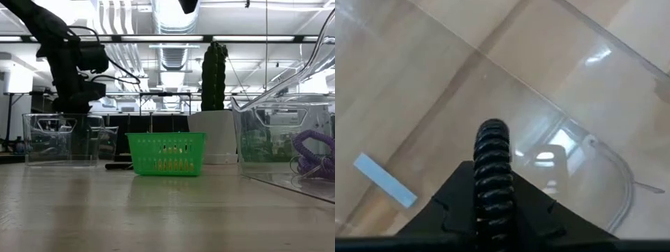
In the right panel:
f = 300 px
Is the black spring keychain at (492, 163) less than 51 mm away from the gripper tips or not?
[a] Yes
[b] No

a

